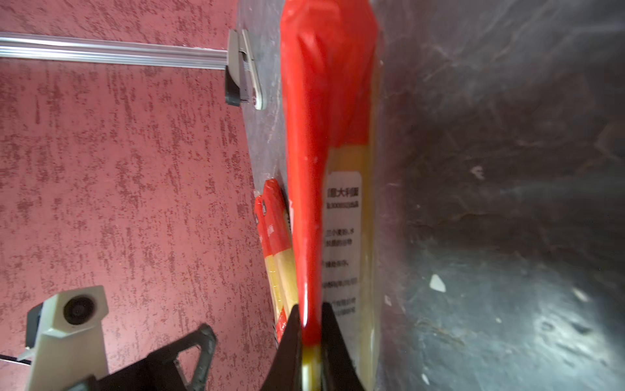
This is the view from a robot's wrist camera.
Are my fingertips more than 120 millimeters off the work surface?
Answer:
No
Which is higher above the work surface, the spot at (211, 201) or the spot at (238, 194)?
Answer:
The spot at (211, 201)
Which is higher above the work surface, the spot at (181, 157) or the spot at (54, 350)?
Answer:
The spot at (54, 350)
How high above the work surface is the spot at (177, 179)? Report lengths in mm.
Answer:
182 millimeters
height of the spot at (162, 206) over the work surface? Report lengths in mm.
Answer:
222 millimeters
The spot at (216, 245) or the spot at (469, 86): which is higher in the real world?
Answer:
The spot at (216, 245)
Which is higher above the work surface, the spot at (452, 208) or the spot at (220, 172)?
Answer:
The spot at (220, 172)
